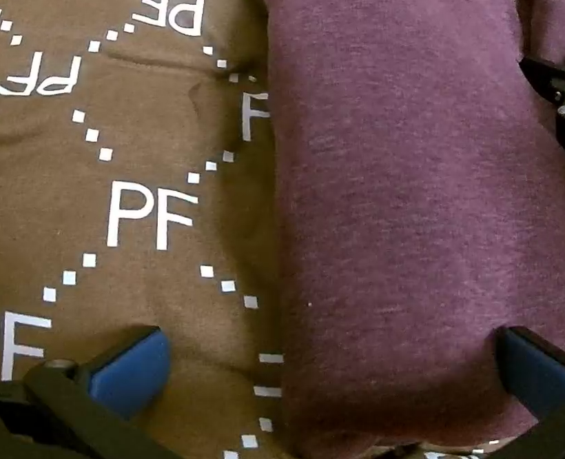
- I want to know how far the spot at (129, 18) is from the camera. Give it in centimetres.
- 20.8 centimetres
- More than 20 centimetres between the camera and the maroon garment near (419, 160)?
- nope
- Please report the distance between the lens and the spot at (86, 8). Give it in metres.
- 0.203 metres
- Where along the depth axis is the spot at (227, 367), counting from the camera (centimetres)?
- 15.5 centimetres
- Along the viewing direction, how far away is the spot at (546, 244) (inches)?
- 6.0 inches
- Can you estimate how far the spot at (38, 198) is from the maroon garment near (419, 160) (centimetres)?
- 12.7 centimetres
